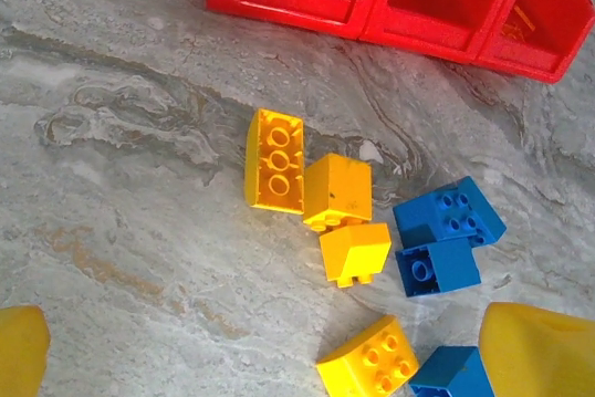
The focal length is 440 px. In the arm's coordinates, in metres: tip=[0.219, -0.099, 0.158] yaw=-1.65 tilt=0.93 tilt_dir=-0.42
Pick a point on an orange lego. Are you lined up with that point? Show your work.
Orange lego: at (376, 361)
Spot straight below the gripper: (139, 345)
Gap right in the picture: about 0.130 m
Gap up in the picture: about -0.007 m
Picture right, in the arm's axes = (cos(yaw), sin(yaw)) = (cos(-1.65), sin(-1.65)) = (-0.079, -0.997)
Picture up, in the arm's axes = (-sin(yaw), cos(yaw)) = (0.997, -0.079)
Move = gap right * picture right + gap up * picture up = 0.130 * (-0.079, -0.997) + (-0.007) * (0.997, -0.079) = (-0.017, -0.129) m
New position = tip + move = (0.219, -0.099) + (-0.017, -0.129) = (0.202, -0.228) m
Length of the move = sqrt((-0.017)^2 + (-0.129)^2) = 0.130 m
Lined up (within 0.02 m)? 0.130 >= 0.02, so no
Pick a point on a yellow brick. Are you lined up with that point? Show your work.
Yellow brick: at (275, 134)
Spot straight below the gripper: (139, 345)
Gap right in the picture: about 0.068 m
Gap up in the picture: about 0.126 m
Picture right, in the arm's axes = (cos(yaw), sin(yaw)) = (cos(-1.65), sin(-1.65)) = (-0.079, -0.997)
Picture up, in the arm's axes = (-sin(yaw), cos(yaw)) = (0.997, -0.079)
Move = gap right * picture right + gap up * picture up = 0.068 * (-0.079, -0.997) + 0.126 * (0.997, -0.079) = (0.120, -0.078) m
New position = tip + move = (0.219, -0.099) + (0.120, -0.078) = (0.339, -0.177) m
Length of the move = sqrt(0.120^2 + (-0.078)^2) = 0.143 m
Lined up (within 0.02 m)? 0.143 >= 0.02, so no
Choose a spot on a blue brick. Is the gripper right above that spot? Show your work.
Blue brick: at (438, 267)
Spot straight below the gripper: (139, 345)
Gap right in the picture: about 0.178 m
Gap up in the picture: about 0.049 m
Picture right, in the arm's axes = (cos(yaw), sin(yaw)) = (cos(-1.65), sin(-1.65)) = (-0.079, -0.997)
Picture up, in the arm's axes = (-sin(yaw), cos(yaw)) = (0.997, -0.079)
Move = gap right * picture right + gap up * picture up = 0.178 * (-0.079, -0.997) + 0.049 * (0.997, -0.079) = (0.035, -0.181) m
New position = tip + move = (0.219, -0.099) + (0.035, -0.181) = (0.254, -0.280) m
Length of the move = sqrt(0.035^2 + (-0.181)^2) = 0.184 m
Lined up (within 0.02 m)? 0.184 >= 0.02, so no
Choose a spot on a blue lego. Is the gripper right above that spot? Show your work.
Blue lego: at (455, 211)
Spot straight below the gripper: (139, 345)
Gap right in the picture: about 0.193 m
Gap up in the picture: about 0.086 m
Picture right, in the arm's axes = (cos(yaw), sin(yaw)) = (cos(-1.65), sin(-1.65)) = (-0.079, -0.997)
Picture up, in the arm's axes = (-sin(yaw), cos(yaw)) = (0.997, -0.079)
Move = gap right * picture right + gap up * picture up = 0.193 * (-0.079, -0.997) + 0.086 * (0.997, -0.079) = (0.070, -0.199) m
New position = tip + move = (0.219, -0.099) + (0.070, -0.199) = (0.289, -0.298) m
Length of the move = sqrt(0.070^2 + (-0.199)^2) = 0.211 m
Lined up (within 0.02 m)? 0.211 >= 0.02, so no
